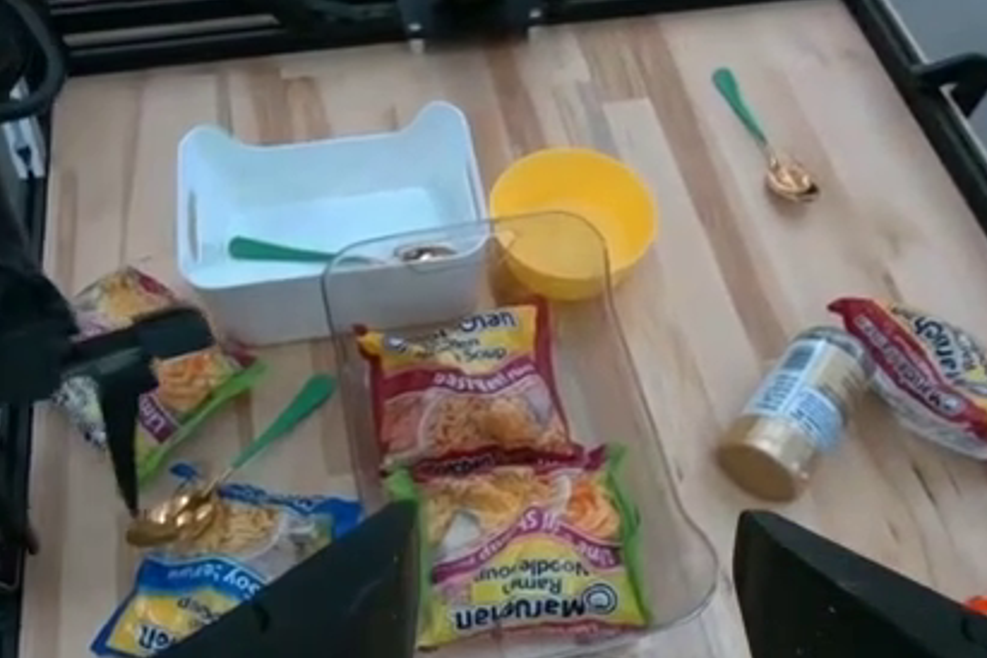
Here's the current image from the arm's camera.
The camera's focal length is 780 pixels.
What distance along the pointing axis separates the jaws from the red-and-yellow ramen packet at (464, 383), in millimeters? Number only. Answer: 344
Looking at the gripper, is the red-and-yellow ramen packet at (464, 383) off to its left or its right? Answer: left
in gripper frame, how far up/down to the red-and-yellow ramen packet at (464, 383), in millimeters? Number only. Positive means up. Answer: -95
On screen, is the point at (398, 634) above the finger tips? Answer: no
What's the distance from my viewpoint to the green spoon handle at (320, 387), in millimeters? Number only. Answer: 533
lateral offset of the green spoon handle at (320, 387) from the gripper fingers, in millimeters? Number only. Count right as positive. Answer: -141
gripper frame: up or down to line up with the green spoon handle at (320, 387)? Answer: down
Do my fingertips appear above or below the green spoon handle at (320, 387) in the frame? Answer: below
